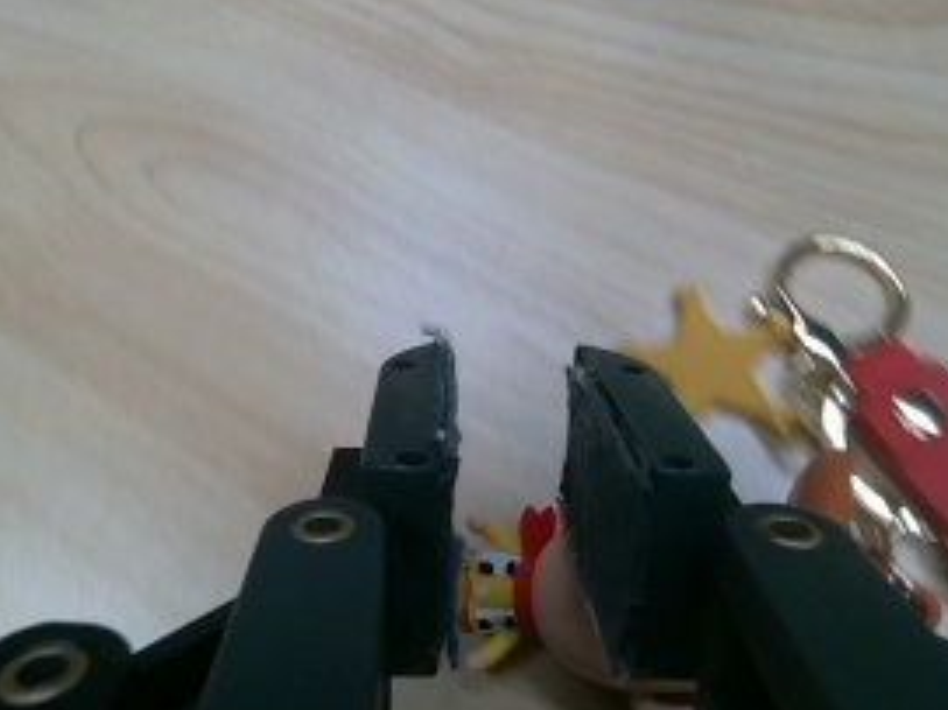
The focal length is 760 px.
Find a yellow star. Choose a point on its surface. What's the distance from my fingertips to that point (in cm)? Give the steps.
Where the fingertips would meet: at (506, 428), depth ≈ 11.2 cm
Yellow star: at (701, 361), depth ≈ 13.4 cm
Forward = object depth − fingertip depth = 13.4 − 11.2 = 2.2 cm
Right of the fingertips ≈ 3.6 cm
Down from the fingertips ≈ -1.0 cm
Total distance = √(forward² + right² + down²) = √(2.2² + 3.6² + (-1.0)²) = 4.3 cm
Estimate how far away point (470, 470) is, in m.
0.129
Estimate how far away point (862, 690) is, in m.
0.052
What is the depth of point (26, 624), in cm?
12.4
